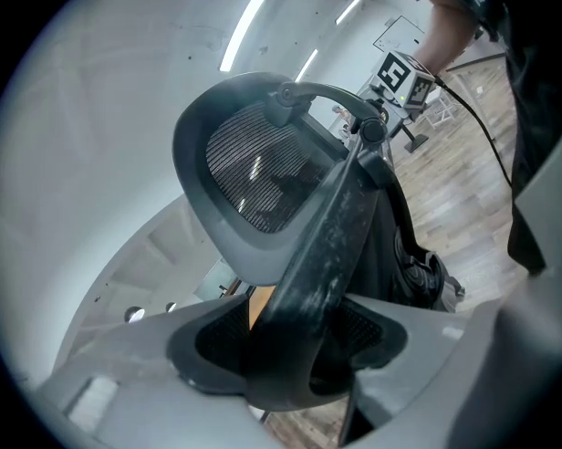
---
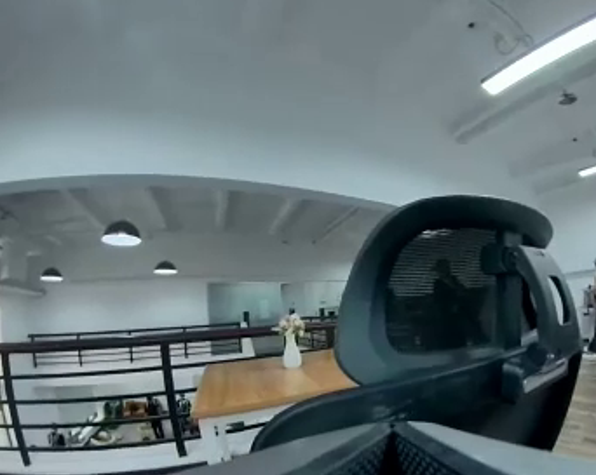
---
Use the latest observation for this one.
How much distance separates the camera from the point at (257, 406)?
3.1 ft

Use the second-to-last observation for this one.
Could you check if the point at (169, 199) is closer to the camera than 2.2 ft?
nope

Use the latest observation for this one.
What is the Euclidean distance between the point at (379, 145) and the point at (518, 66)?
5.4 ft

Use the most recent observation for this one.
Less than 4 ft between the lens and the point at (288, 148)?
nope

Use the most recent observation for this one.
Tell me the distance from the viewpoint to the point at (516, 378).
0.5 ft

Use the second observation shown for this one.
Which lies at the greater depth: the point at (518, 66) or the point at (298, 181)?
the point at (298, 181)

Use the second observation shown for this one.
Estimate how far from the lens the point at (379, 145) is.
9.4 ft

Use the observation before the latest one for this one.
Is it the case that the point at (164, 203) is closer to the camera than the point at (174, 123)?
yep

